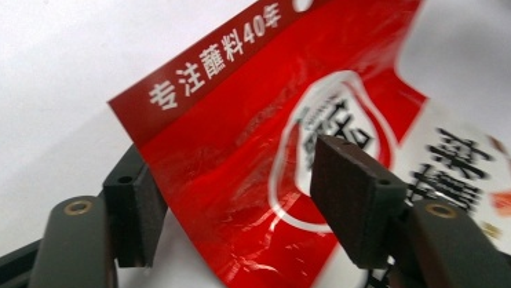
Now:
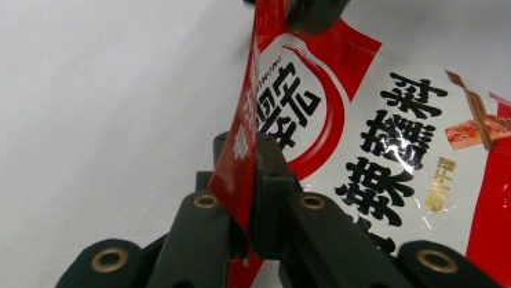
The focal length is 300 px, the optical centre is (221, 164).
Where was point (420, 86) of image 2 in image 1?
[468, 145]
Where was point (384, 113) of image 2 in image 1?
[428, 168]
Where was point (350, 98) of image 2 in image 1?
[399, 145]
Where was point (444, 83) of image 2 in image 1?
[487, 147]
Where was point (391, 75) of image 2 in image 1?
[438, 130]
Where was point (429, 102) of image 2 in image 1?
[474, 164]
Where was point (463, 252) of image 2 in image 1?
out of view
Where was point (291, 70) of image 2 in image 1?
[345, 106]
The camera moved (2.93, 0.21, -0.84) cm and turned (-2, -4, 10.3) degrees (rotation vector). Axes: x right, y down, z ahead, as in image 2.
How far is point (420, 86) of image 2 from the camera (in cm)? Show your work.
In image 1: (468, 145)
Lens distortion: small
Corrected for the turn = (468, 145) rotated by (2, 4, -10.3) degrees = (498, 84)
Disparity in x = 498 - 420 = 78 px
Pixels from centre = 498 - 221 = 277 px
Depth = (focal length * move right - pixels from centre * move ahead) / disparity = (300 * 2.93 - 277 * (-0.84)) / 78 = (879 - (-232.68)) / 78 = 1111.68 / 78 = 14.3 cm
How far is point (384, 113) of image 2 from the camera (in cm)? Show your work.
In image 1: (428, 168)
Lens distortion: small
Corrected for the turn = (428, 168) rotated by (2, 4, -10.3) degrees = (457, 116)
Disparity in x = 457 - 384 = 73 px
Pixels from centre = 457 - 221 = 236 px
Depth = (focal length * move right - pixels from centre * move ahead) / disparity = (300 * 2.93 - 236 * (-0.84)) / 73 = (879 - (-198.24)) / 73 = 1077.24 / 73 = 14.8 cm
